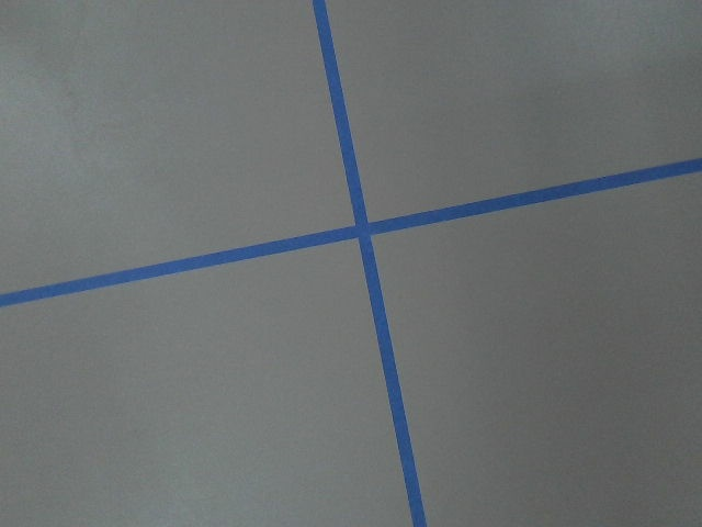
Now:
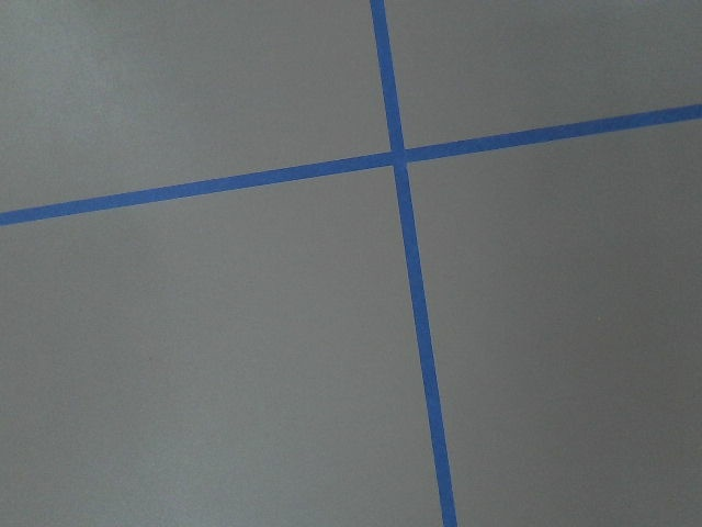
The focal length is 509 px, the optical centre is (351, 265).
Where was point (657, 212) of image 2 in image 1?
[607, 272]
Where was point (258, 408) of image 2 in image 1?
[240, 476]
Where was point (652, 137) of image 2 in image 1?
[597, 202]
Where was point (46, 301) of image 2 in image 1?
[33, 381]
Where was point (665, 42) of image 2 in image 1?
[604, 113]
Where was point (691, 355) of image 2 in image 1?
[648, 405]
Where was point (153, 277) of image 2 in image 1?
[135, 353]
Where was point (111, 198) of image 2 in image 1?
[92, 279]
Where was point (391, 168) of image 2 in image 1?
[356, 240]
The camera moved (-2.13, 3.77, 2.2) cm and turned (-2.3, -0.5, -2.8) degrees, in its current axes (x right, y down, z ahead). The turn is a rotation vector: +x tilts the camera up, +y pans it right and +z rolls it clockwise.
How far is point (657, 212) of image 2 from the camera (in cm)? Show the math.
In image 1: (607, 272)
Lens distortion: small
With the camera's turn undone = (607, 272) rotated by (2.3, 0.5, 2.8) degrees = (612, 264)
Shift in y = 264 − 212 = 52 px
Pixels from centre = 264 − 265 = -1 px
Depth = (focal length × move down − pixels from centre × move ahead) ÷ shift = (509 × 3.77 − (-1) × 2.2) ÷ 52 = (1918.93 − (-2.2)) ÷ 52 = 1921.13 ÷ 52 = 36.9 cm
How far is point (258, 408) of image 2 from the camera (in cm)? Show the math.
In image 1: (240, 476)
Lens distortion: small
With the camera's turn undone = (240, 476) rotated by (2.3, 0.5, 2.8) degrees = (237, 447)
Shift in y = 447 − 408 = 39 px
Pixels from centre = 447 − 265 = 182 px
Depth = (focal length × move down − pixels from centre × move ahead) ÷ shift = (509 × 3.77 − 182 × 2.2) ÷ 39 = (1918.93 − 400.4) ÷ 39 = 1518.53 ÷ 39 = 38.9 cm
